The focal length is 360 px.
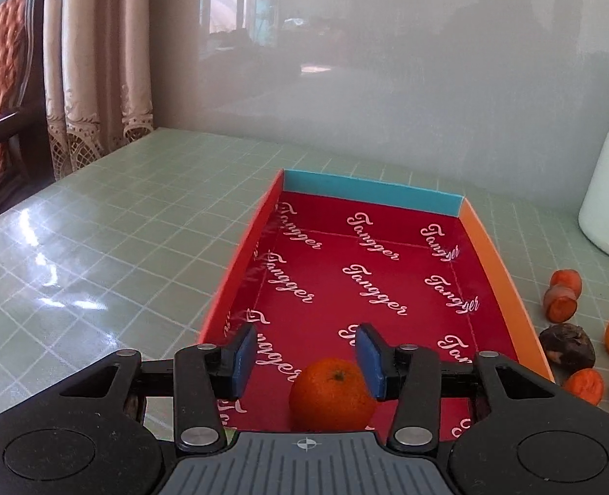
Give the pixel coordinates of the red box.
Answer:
(485, 243)

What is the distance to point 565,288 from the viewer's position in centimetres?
24.8

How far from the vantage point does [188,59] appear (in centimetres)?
56.1

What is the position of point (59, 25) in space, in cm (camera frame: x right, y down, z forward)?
(-41.9, -37.6, 42.8)

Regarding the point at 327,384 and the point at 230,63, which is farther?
the point at 230,63

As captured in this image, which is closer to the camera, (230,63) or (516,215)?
(516,215)

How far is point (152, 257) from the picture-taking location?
0.934 feet

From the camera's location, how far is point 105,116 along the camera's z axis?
1.840 feet

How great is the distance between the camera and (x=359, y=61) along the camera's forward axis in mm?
475

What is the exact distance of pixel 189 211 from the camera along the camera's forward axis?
0.352 metres

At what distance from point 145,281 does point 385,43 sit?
1.429 feet

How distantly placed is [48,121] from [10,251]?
39.2cm

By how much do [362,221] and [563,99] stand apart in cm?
36.7

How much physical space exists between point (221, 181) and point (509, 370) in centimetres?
38.3

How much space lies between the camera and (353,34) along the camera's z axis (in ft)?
1.501

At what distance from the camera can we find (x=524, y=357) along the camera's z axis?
0.549ft

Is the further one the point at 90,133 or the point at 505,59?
the point at 90,133

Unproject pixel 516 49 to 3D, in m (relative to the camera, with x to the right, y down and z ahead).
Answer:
(0.289, -0.270, 0.383)
